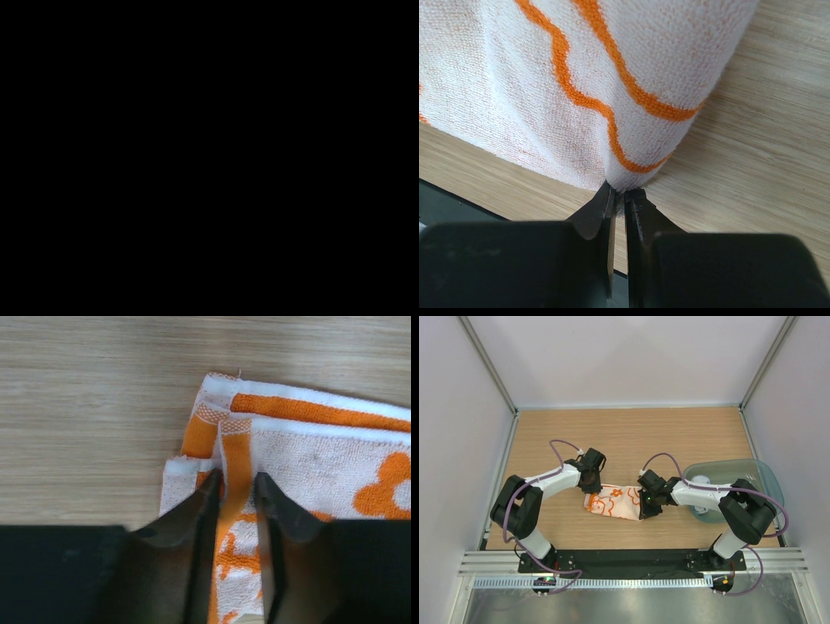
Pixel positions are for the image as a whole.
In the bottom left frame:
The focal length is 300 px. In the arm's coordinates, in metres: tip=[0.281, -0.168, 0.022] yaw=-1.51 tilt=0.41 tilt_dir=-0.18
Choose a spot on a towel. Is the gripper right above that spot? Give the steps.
Towel: pixel (345, 463)
Where the gripper would land: (239, 478)
Error right in the image ≈ 0.055 m
Error up in the image ≈ 0.003 m
Image right, in the arm's axes = (cos(yaw), sin(yaw)) = (cos(-1.51), sin(-1.51)) = (0.061, -0.998)
Image up, in the arm's axes = (-sin(yaw), cos(yaw)) = (0.998, 0.061)
Move = error right * image right + error up * image up = 0.055 * (0.061, -0.998) + 0.003 * (0.998, 0.061) = (0.006, -0.055) m
Target = tip + move = (0.281, -0.168) + (0.006, -0.055) = (0.287, -0.223) m
Distance to move = sqrt(0.006^2 + (-0.055)^2) = 0.055 m
Lined up (within 0.02 m)? 0.055 >= 0.02, so no
